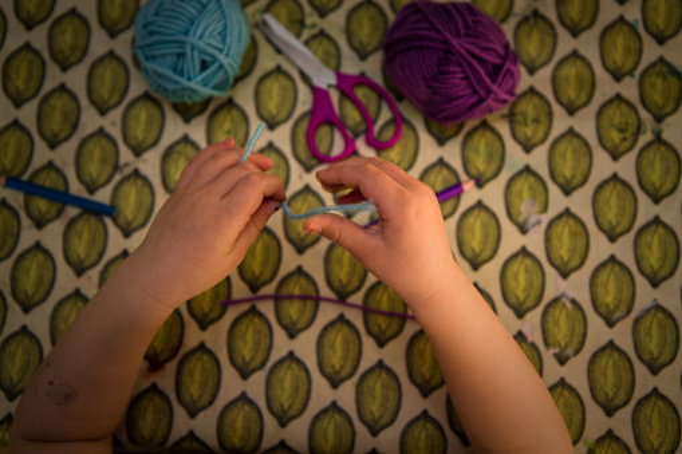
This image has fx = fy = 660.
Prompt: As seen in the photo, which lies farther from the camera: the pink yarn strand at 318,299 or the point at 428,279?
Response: The pink yarn strand at 318,299 is farther.

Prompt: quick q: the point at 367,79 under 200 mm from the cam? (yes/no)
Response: No.

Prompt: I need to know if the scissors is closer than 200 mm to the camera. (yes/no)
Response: No.

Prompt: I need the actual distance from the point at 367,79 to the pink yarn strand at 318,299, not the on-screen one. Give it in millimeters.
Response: About 162 mm apart.

